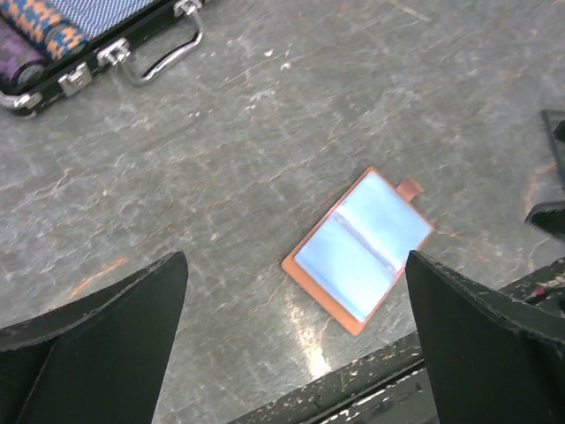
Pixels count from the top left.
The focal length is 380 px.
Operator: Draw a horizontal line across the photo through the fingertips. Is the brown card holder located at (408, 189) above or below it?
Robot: Above
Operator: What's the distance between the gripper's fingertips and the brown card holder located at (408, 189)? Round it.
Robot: Roughly 33 centimeters
